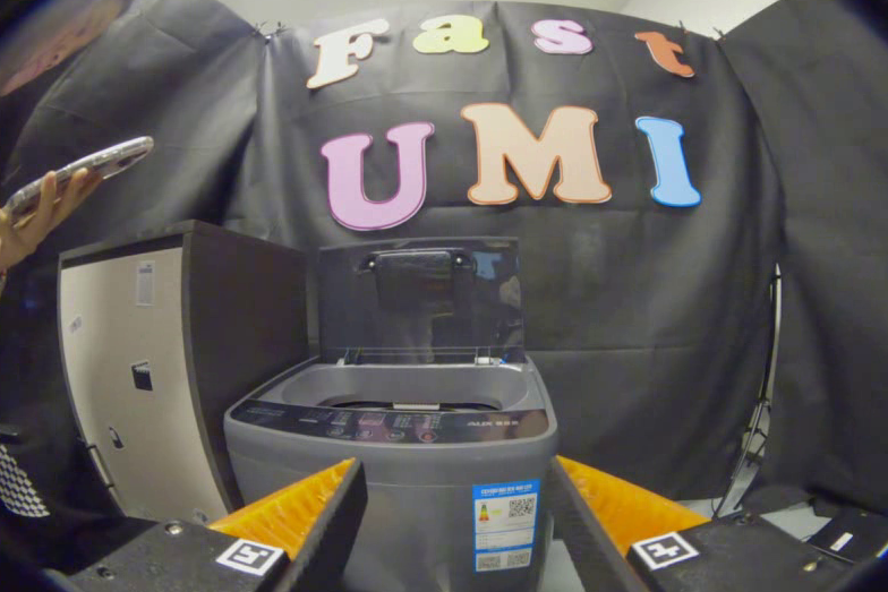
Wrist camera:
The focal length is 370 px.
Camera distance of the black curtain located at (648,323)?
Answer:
~81 centimeters
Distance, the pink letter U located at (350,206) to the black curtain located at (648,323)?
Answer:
~79 centimeters
